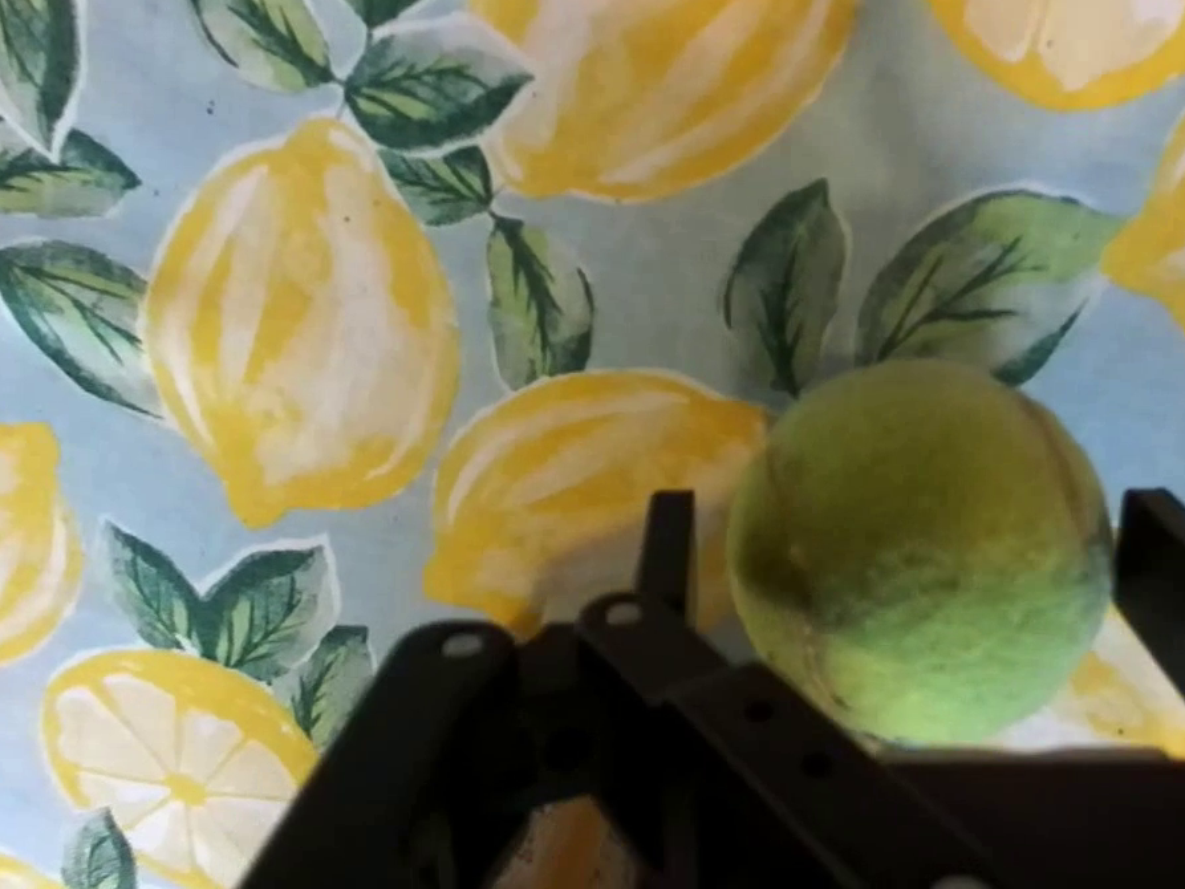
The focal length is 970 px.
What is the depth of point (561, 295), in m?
0.200
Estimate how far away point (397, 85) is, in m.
0.191
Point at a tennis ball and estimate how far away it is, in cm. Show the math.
Position in the image: (920, 544)
Opposite edges: (757, 452), (1085, 653)
Size in the image = sqrt((1085 - 757)**2 + (653 - 452)**2) = 385 px
Real size ~ 5.8 cm
Distance from the camera = focal length * real size / size in the image = 970 * 5.8 / 385 = 14.6 cm
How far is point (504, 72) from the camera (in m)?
0.187
